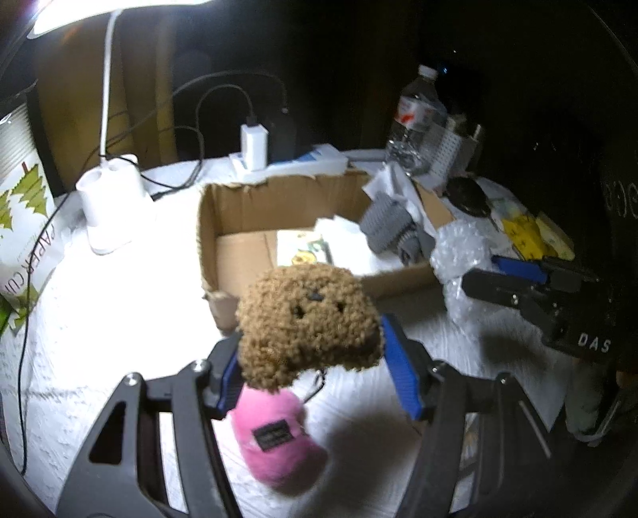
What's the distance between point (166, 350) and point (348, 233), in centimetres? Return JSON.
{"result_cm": 21.7}
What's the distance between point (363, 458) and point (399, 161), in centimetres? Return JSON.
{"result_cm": 45.4}
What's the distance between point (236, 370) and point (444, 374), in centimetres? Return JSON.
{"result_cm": 7.4}
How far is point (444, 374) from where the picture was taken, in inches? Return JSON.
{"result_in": 2.7}
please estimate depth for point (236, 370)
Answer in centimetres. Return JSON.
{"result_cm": 7.9}
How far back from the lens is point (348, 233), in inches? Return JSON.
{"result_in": 10.6}
